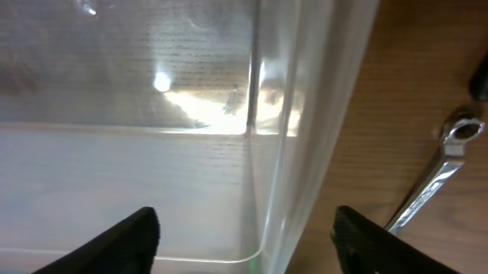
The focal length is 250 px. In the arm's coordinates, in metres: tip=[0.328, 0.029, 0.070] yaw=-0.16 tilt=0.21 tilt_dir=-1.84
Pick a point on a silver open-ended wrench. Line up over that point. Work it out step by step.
Silver open-ended wrench: pixel (431, 186)
Where the gripper would land: (245, 113)
Gap right in the picture ≈ 0.136 m
Gap up in the picture ≈ -0.052 m
Picture right, in the arm's axes = (cos(yaw), sin(yaw)) = (cos(-0.16), sin(-0.16)) = (0.987, -0.159)
Picture up, in the arm's axes = (-sin(yaw), cos(yaw)) = (0.159, 0.987)
Move = gap right × picture right + gap up × picture up = 0.136 × (0.987, -0.159) + (-0.052) × (0.159, 0.987) = (0.126, -0.073) m
Target = tip + move = (0.328, 0.029) + (0.126, -0.073) = (0.454, -0.044) m
Distance to move = √(0.126² + (-0.073)²) = 0.146 m
Lined up to begin with (within 0.02 m)? 0.146 ≥ 0.02, so no
